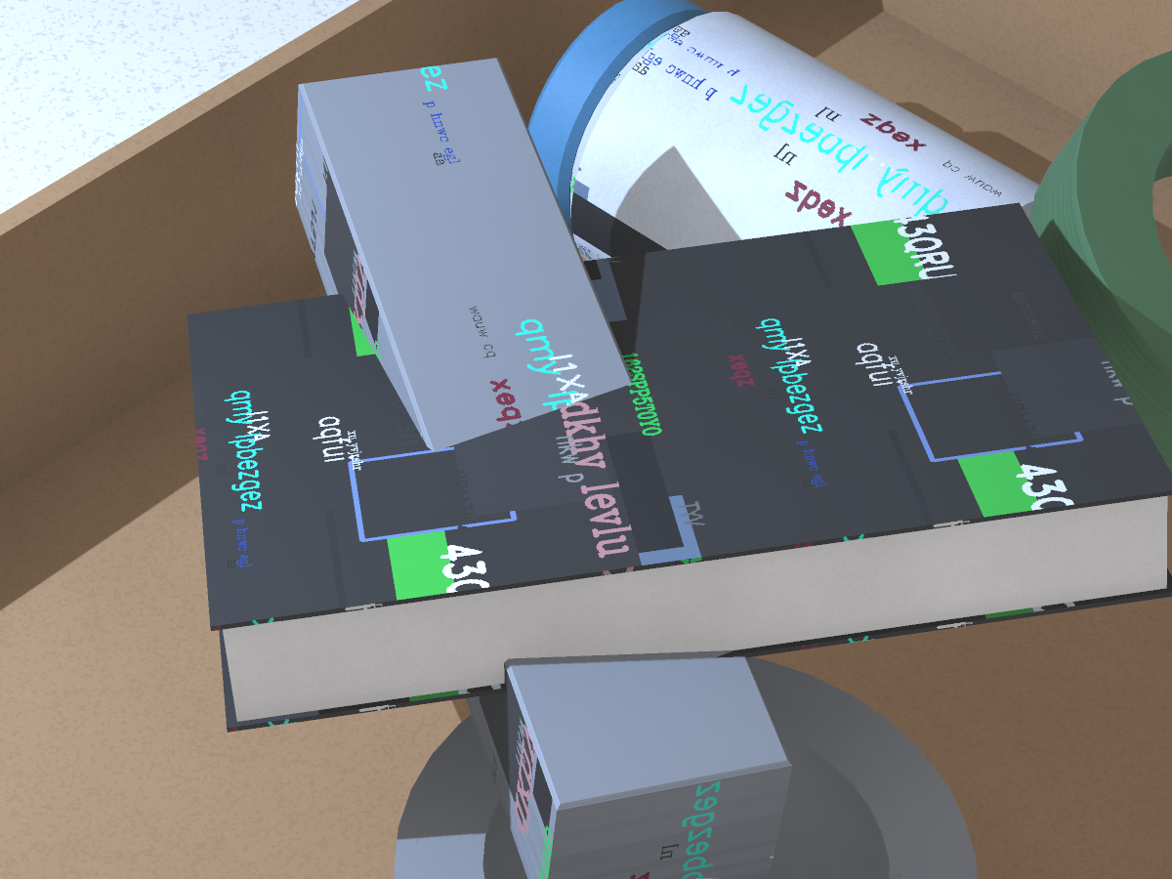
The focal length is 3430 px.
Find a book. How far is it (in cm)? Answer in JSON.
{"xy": [682, 486], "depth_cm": 64.0}
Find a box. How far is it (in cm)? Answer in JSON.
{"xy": [490, 354], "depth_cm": 67.8}
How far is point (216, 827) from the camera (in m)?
0.70
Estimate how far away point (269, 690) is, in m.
0.62
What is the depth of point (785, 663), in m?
0.74
